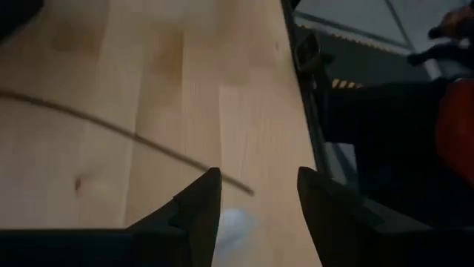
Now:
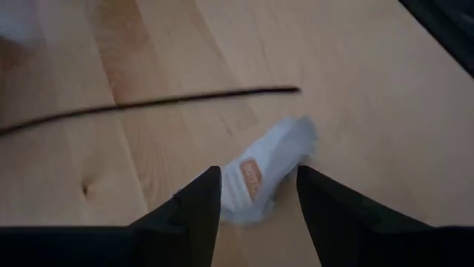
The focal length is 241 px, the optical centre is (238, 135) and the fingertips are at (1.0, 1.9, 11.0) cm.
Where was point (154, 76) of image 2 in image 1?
[171, 131]
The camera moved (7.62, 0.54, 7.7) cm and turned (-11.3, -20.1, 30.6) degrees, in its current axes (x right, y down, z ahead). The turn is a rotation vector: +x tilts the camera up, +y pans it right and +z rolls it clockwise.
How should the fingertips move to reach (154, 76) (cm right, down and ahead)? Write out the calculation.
Same point in image 1: (171, 131)
Lens distortion: small
With the camera's turn undone = (171, 131) rotated by (11.3, 20.1, -30.6) degrees = (248, 98)
Shift in x = 248 - 154 = 94 px
Pixels from centre = 248 - 238 = 10 px
Depth = (focal length · move right - pixels from centre · move ahead) / shift = (241 · 7.62 - 10 · 7.7) / 94 = (1836.42 - 77) / 94 = 1759.42 / 94 = 18.7 cm
Right of the camera = (x - centre x) · depth / focal length = (154 - 238) · 18.7 / 241 = -6.5 cm
Down from the camera = (y - centre y) · depth / focal length = (76 - 135) · 18.7 / 241 = -4.6 cm
Offset = (right, down, depth) - fingertips = (-6.5, -4.6, 18.7) - (1.0, 1.9, 11.0) = (-7.5, -6.5, 7.7) cm
Between the fingers? no
